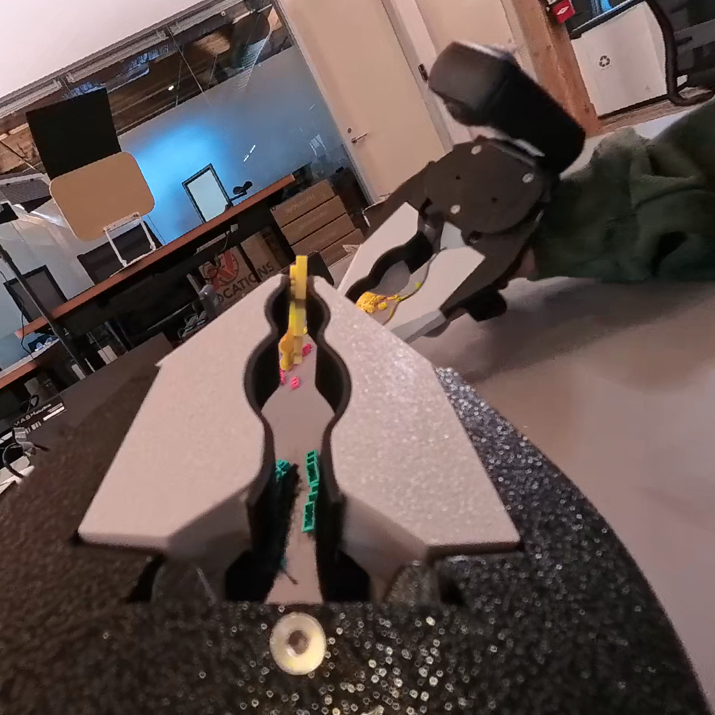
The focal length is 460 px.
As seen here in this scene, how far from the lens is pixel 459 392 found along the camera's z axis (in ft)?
0.311

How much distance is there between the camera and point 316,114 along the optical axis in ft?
13.019

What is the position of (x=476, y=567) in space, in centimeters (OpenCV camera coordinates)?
(1.5, 2.7, 6.6)

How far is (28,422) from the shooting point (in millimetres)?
610

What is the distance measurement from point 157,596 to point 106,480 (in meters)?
0.021

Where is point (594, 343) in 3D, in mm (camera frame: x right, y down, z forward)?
(129, -10, 277)

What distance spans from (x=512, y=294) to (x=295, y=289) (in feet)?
0.919

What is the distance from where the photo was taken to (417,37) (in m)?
4.104

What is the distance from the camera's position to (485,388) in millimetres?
285

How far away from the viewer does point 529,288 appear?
37.2cm

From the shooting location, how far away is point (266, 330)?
10.5 centimetres

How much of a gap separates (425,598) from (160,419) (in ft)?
0.168

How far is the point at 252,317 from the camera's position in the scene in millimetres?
109

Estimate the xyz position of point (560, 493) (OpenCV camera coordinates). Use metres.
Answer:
(0.030, 0.020, 0.077)

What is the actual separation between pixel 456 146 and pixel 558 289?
129mm

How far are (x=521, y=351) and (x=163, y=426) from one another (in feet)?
0.859

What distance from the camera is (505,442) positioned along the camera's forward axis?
85 mm

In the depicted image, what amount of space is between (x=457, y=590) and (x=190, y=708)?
3.4 centimetres
